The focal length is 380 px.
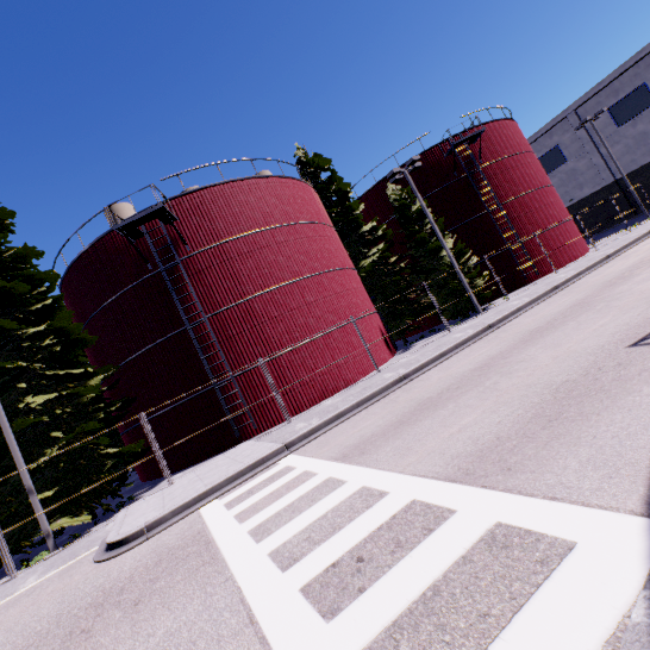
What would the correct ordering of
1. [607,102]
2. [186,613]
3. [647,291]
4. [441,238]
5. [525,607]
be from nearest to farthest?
1. [525,607]
2. [186,613]
3. [647,291]
4. [441,238]
5. [607,102]

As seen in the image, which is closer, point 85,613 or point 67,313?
point 85,613

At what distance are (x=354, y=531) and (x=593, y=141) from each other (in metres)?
60.0

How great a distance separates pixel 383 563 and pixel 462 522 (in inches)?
38.0

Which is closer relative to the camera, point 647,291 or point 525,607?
point 525,607

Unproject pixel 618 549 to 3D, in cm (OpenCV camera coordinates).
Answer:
(222, 171, 307)

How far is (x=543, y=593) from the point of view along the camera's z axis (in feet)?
9.75

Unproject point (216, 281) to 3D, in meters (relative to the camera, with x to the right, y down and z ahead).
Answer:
(-5.33, -2.12, 18.16)

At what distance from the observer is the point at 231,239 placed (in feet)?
61.3

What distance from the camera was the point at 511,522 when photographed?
12.9ft

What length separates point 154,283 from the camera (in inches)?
710

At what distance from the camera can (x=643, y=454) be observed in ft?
13.3

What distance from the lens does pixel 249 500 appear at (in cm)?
866

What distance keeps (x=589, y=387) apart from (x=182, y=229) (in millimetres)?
17360

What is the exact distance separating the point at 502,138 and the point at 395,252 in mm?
11540

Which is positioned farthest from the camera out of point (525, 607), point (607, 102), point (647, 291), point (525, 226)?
point (607, 102)

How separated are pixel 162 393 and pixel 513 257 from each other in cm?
2470

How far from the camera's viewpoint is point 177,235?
18200 millimetres

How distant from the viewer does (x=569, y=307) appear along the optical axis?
1327 cm

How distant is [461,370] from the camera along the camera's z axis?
37.9 ft

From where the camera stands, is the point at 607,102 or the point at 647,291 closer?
the point at 647,291

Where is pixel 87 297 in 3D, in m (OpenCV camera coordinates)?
(-12.59, -1.49, 19.39)

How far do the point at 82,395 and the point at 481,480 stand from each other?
16.7 meters
